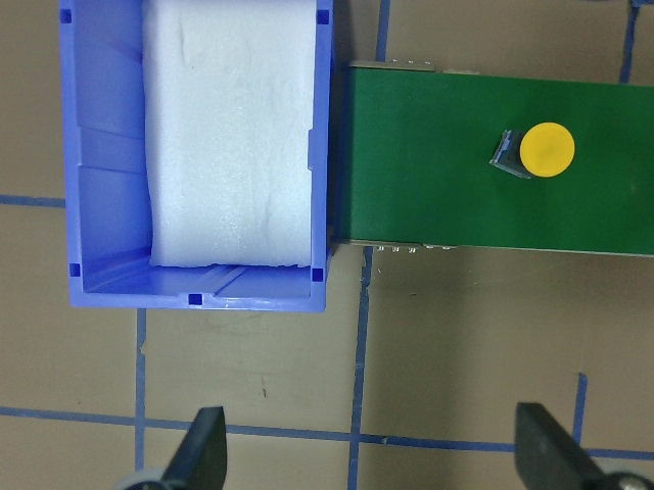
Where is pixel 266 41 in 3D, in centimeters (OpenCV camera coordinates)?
(-6.1, -18.9, 43.8)

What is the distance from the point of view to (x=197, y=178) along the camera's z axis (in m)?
0.450

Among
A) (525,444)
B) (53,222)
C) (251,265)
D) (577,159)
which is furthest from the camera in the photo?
(53,222)

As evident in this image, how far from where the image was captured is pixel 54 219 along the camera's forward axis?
49.7 cm

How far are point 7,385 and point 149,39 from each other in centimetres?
40.5

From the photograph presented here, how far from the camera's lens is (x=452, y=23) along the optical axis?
1.517 feet

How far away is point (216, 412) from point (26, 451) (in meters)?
0.530

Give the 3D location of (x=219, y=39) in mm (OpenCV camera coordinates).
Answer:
(-104, -191, 439)

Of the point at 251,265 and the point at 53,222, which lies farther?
the point at 53,222

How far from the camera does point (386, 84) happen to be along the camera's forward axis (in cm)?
42.0

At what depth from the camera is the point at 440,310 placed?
1.629 feet

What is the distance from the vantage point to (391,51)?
46.7cm

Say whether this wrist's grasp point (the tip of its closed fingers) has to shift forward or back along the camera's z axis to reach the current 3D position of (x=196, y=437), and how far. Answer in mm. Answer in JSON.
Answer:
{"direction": "back", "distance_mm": 35}

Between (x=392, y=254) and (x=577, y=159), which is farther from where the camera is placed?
(x=392, y=254)

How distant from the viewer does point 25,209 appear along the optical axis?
49.7 cm

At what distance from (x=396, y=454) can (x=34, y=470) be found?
16.13 inches

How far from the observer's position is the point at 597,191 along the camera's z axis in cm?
41.2

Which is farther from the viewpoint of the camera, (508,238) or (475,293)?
(475,293)

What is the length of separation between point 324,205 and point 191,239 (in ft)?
0.519

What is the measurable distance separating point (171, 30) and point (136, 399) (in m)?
0.385

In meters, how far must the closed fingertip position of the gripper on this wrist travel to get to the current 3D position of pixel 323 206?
0.226

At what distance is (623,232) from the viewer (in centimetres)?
41.5

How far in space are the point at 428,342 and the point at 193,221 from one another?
27.1cm

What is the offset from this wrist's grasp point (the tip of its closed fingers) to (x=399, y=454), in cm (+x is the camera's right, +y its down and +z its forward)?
(6.2, 17.2, 35.6)

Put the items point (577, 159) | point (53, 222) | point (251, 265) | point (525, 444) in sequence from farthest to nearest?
point (53, 222), point (251, 265), point (577, 159), point (525, 444)

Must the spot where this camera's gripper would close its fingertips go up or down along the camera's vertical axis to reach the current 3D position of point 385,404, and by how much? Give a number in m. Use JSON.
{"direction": "down", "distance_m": 0.115}

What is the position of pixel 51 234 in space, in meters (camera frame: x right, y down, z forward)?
(-0.296, -0.011, 0.499)
